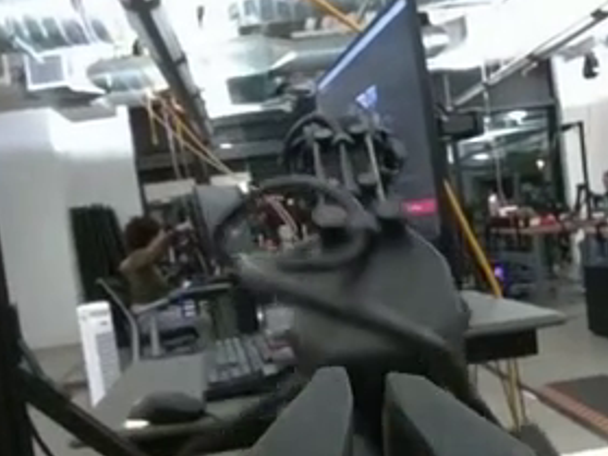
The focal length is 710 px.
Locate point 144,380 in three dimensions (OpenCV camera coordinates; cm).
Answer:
(-28.7, 27.7, 126.2)

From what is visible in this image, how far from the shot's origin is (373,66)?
3.847 feet

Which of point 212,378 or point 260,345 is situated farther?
point 260,345

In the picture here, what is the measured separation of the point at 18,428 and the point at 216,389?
468 millimetres

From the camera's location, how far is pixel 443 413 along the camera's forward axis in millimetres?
87

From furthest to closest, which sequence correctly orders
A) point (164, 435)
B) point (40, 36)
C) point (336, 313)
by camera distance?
1. point (40, 36)
2. point (164, 435)
3. point (336, 313)

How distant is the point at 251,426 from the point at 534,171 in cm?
432.4

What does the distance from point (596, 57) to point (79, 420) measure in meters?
4.94

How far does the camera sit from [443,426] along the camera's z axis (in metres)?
0.08

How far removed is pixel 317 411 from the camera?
8.7cm

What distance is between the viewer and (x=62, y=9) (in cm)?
405.4

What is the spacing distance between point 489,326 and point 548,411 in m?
2.31

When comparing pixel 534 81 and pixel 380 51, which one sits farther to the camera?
pixel 534 81

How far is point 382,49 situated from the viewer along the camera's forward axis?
44.11 inches

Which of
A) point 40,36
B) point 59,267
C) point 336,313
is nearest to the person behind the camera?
point 336,313

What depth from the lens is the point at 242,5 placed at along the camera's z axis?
13.907ft

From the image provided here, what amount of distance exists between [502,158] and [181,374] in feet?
13.54

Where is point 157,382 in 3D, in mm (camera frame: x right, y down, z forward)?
(-255, 271, 1219)

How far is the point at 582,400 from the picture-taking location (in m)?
3.16

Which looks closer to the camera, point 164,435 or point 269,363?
point 164,435

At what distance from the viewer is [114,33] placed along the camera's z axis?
13.820ft

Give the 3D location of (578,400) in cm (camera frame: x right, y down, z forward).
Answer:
(125.3, 78.8, 316.5)

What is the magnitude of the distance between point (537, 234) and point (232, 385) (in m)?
4.17
